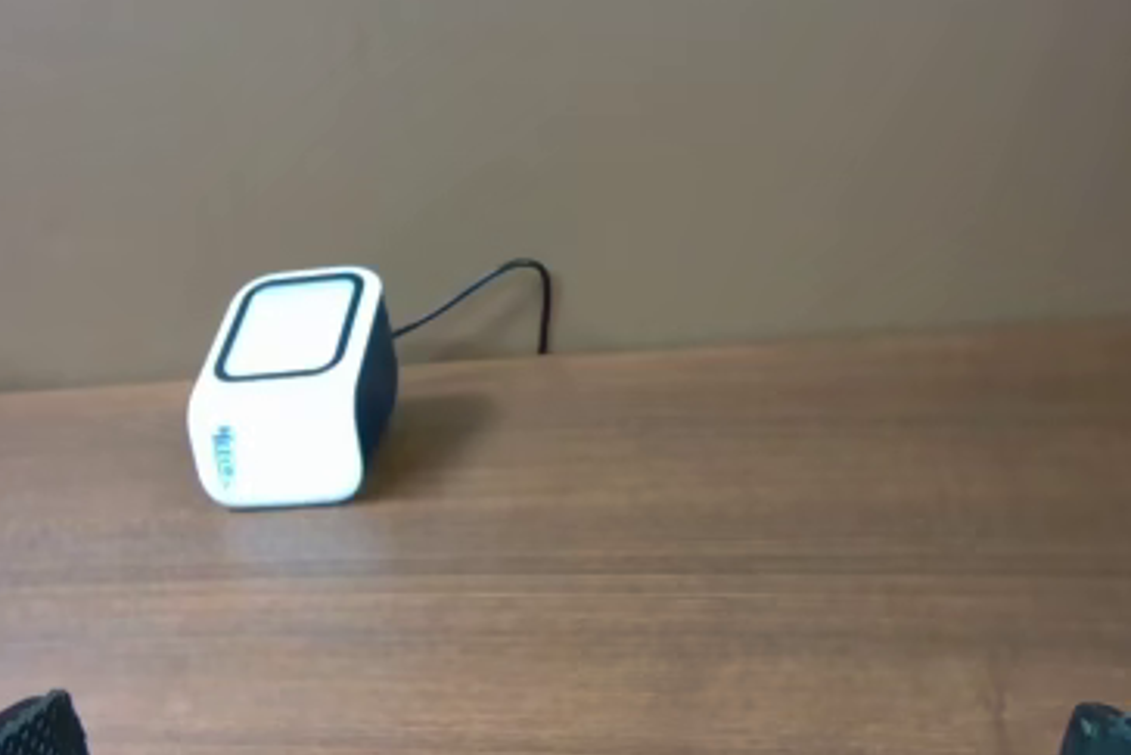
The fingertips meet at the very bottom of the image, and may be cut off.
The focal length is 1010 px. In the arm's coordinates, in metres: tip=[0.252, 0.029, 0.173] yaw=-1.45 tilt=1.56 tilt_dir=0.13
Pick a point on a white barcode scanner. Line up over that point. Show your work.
White barcode scanner: at (299, 380)
Spot straight below the gripper: below the image
Offset right in the image ≈ -0.156 m
Offset up in the image ≈ 0.384 m
Image right, in the arm's axes = (cos(yaw), sin(yaw)) = (cos(-1.45), sin(-1.45)) = (0.121, -0.993)
Image up, in the arm's axes = (-sin(yaw), cos(yaw)) = (0.993, 0.121)
Move = offset right × image right + offset up × image up = -0.156 × (0.121, -0.993) + 0.384 × (0.993, 0.121) = (0.362, 0.201) m
Goal = tip + move = (0.252, 0.029) + (0.362, 0.201) = (0.614, 0.230) m
Distance to move = √(0.362² + 0.201²) = 0.414 m
Already lined up (within 0.02 m)? 0.414 ≥ 0.02, so no
